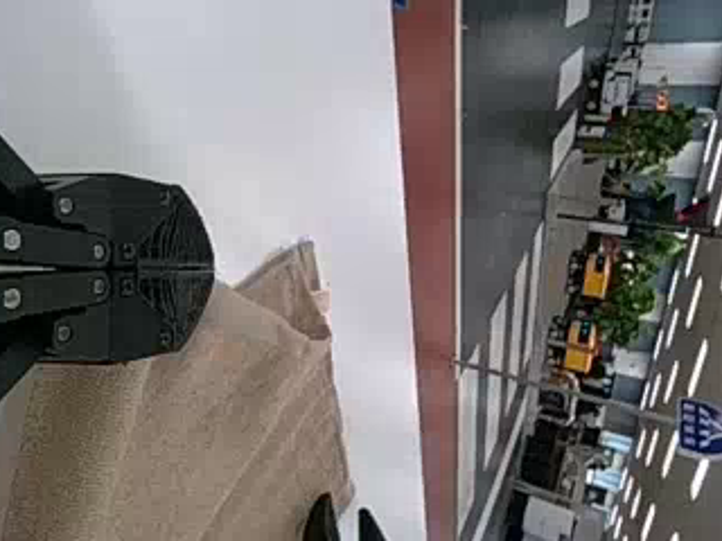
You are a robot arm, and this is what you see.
- As seen in the photo, which lies farther from the camera: pixel (190, 28) or pixel (508, 93)? Format: JSON
- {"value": "pixel (508, 93)"}
- How much distance separates the camera from pixel (34, 411)? (in meters) Format: JSON
- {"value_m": 0.24}
- Looking at this photo, is pixel (192, 152) or pixel (465, 264) farther from where the picture was taken? Format: JSON
- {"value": "pixel (465, 264)"}
- Can you tell how far pixel (483, 445) is from the camera? (in meters) Format: JSON
- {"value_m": 5.42}
- What's the depth to pixel (477, 291)? (in meters) Format: JSON
- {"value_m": 4.21}
